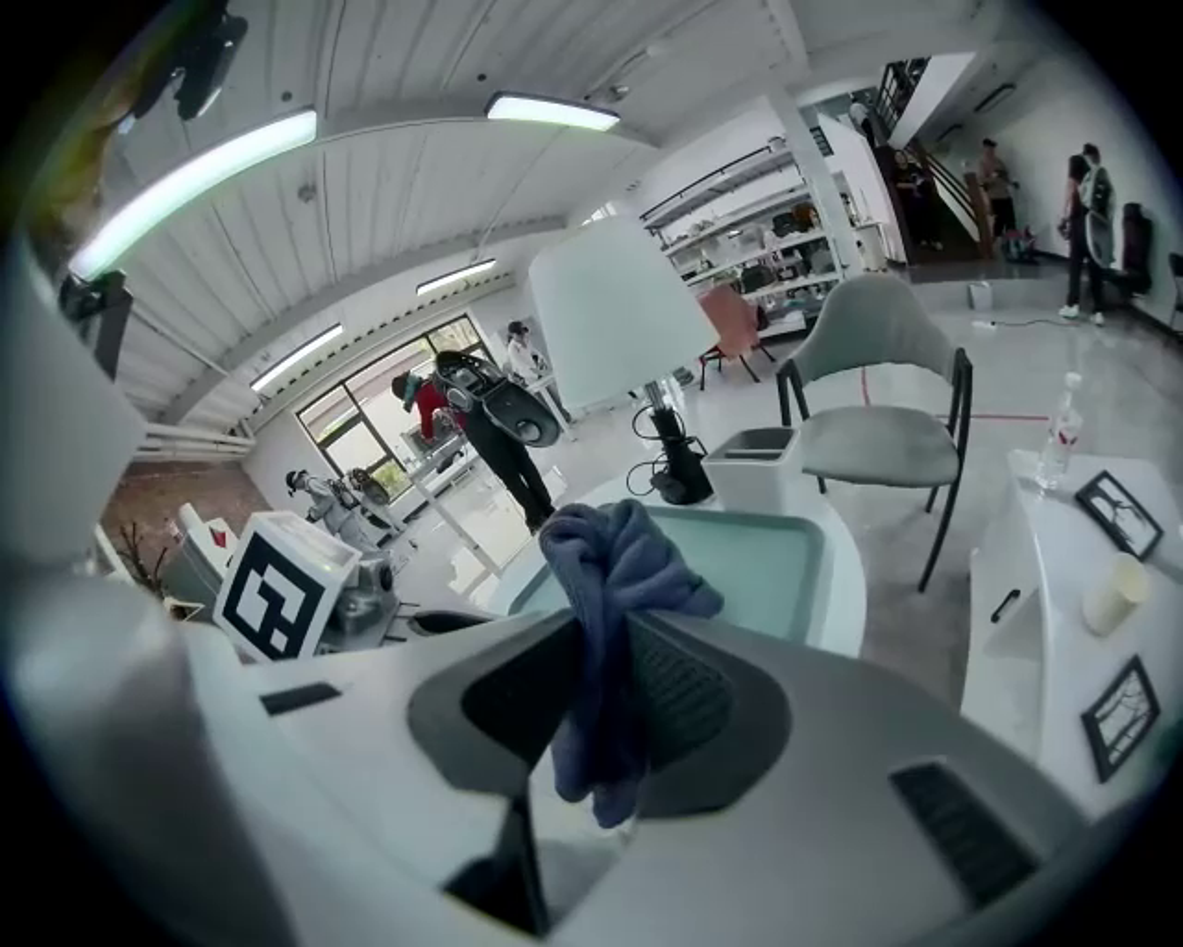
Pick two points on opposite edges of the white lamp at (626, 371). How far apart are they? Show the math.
Real span ≈ 17.0 cm
Opposite edges: (573, 406), (706, 320)
Span in the image = √((706 - 573)² + (406 - 320)²) = 158 px
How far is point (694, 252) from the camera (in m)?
2.66
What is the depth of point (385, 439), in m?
3.68
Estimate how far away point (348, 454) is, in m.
3.38
